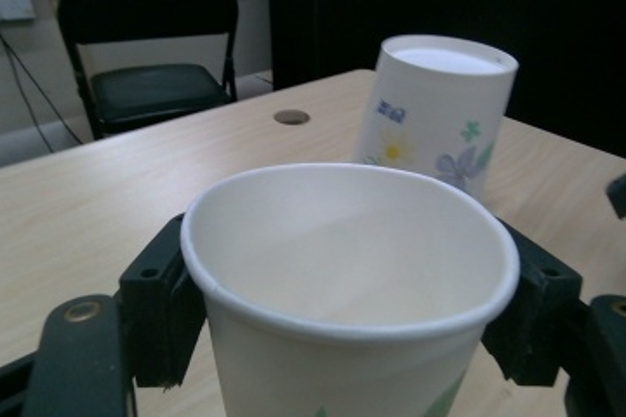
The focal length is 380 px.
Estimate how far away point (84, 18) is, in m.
0.873
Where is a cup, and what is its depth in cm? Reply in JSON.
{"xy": [352, 261], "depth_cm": 10.9}
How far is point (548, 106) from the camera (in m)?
0.873
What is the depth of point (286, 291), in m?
0.108
